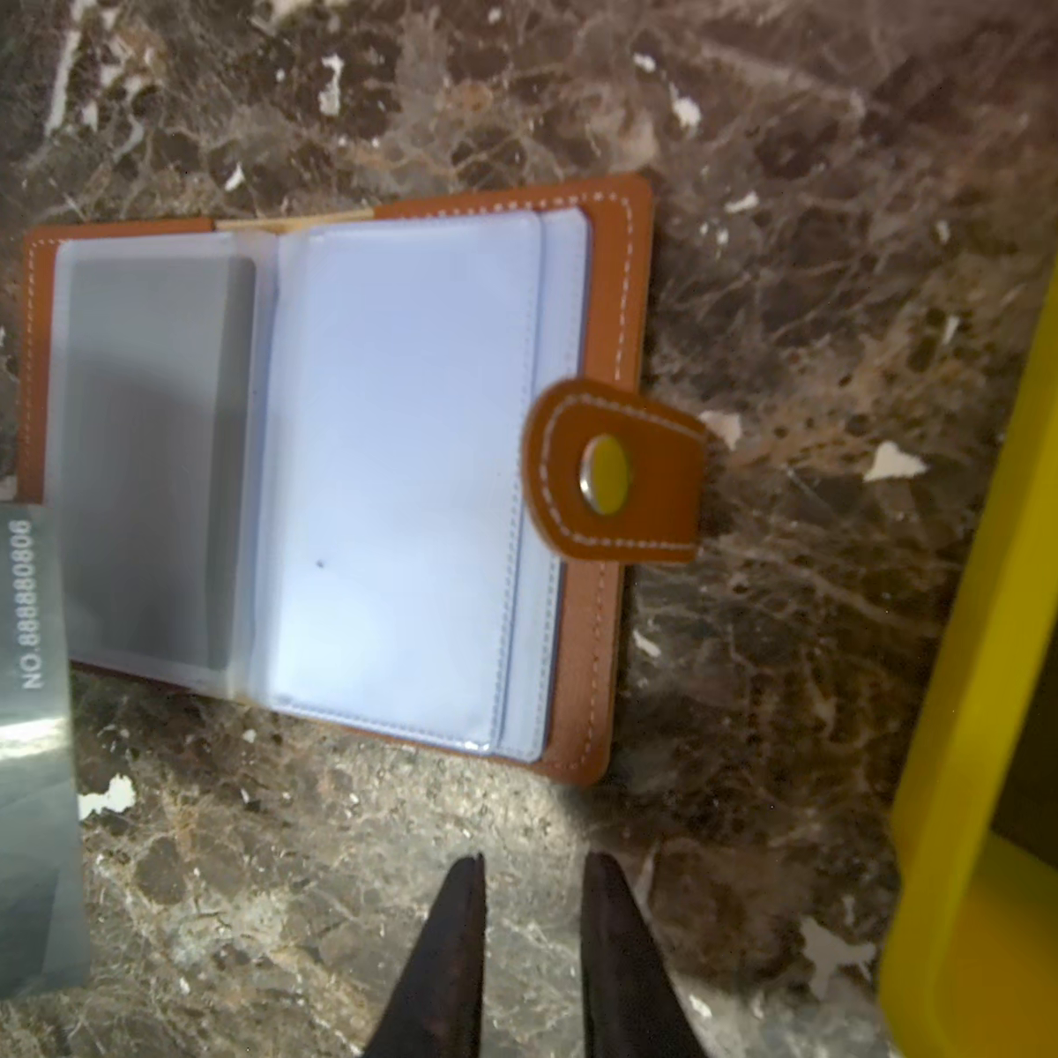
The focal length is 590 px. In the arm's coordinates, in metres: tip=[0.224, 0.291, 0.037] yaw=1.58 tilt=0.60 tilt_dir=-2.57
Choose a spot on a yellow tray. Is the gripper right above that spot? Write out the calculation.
Yellow tray: pixel (1019, 967)
Going straight down, the gripper lands at: (565, 824)
Offset right in the image: about 0.064 m
Offset up in the image: about 0.002 m
Image right, in the arm's axes = (cos(yaw), sin(yaw)) = (cos(1.58), sin(1.58)) = (-0.009, 1.000)
Image up, in the arm's axes = (-sin(yaw), cos(yaw)) = (-1.000, -0.009)
Move = offset right * image right + offset up * image up = 0.064 * (-0.009, 1.000) + 0.002 * (-1.000, -0.009) = (-0.003, 0.064) m
Goal = tip + move = (0.224, 0.291) + (-0.003, 0.064) = (0.221, 0.355) m
Length of the move = sqrt((-0.003)^2 + 0.064^2) = 0.064 m
Lined up (within 0.02 m)? 0.064 >= 0.02, so no
